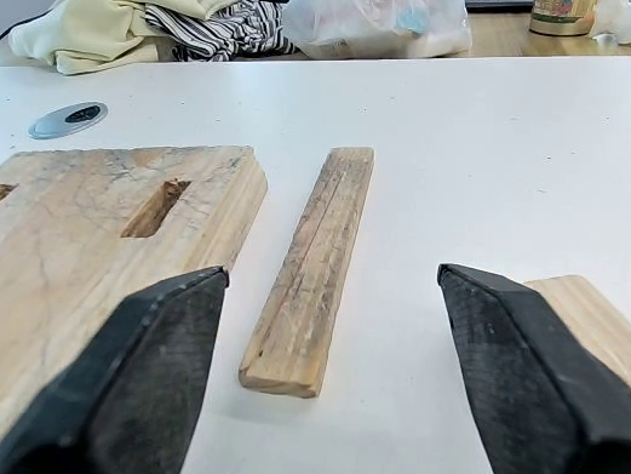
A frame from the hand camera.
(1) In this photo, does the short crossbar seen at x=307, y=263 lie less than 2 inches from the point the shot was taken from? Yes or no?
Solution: No.
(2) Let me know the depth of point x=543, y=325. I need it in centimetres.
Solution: 6.1 centimetres, roughly.
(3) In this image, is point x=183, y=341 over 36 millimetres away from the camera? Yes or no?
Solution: Yes.
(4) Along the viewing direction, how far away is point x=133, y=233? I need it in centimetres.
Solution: Estimated at 14.9 centimetres.
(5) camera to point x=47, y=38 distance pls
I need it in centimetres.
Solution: Point x=47, y=38 sits about 38.5 centimetres away.
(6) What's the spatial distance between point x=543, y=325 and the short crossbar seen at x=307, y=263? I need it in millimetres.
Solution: It comes to 95 millimetres.
